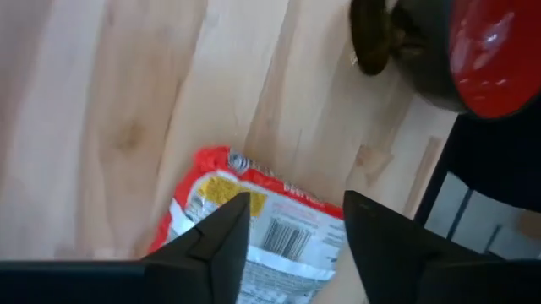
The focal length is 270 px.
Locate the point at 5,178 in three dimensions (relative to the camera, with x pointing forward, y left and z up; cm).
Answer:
(12.9, 12.7, -1.1)

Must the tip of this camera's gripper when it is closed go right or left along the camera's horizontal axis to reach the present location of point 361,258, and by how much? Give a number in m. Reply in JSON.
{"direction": "right", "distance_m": 0.019}

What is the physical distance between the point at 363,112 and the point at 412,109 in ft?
0.165

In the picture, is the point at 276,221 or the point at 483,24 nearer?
the point at 276,221

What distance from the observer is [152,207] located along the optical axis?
160 millimetres

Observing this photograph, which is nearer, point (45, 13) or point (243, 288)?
point (45, 13)

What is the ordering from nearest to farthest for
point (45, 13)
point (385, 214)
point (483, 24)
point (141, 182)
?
point (385, 214) < point (45, 13) < point (141, 182) < point (483, 24)

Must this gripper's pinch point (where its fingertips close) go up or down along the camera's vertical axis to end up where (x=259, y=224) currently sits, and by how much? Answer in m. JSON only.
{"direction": "down", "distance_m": 0.019}

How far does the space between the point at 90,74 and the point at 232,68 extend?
0.230 feet

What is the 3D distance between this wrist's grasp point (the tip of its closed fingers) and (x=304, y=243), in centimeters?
6.8

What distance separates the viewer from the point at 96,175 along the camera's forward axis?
14.4 cm

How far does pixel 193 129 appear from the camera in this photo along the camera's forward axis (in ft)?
0.514

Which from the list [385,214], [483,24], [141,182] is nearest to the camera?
[385,214]

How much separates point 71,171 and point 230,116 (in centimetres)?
8.7

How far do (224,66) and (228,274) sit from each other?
0.380 ft

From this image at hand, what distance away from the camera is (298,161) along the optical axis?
0.191 metres

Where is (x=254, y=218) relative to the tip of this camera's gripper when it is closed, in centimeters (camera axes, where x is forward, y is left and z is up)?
(4.0, 2.0, -1.6)

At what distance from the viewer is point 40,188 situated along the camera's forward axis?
0.135 m

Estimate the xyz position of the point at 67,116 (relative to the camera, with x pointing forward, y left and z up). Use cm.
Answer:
(13.2, 10.0, 1.8)

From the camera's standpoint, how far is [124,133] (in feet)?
0.471

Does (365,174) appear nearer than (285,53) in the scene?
No

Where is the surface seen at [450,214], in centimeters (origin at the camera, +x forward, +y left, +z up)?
(173.6, -113.3, -38.1)

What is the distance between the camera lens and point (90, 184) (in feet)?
0.472

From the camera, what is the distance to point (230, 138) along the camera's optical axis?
0.548ft

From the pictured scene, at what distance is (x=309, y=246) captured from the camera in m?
0.169

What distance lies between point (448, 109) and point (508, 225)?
2.498 m

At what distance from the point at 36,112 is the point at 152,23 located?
0.069m
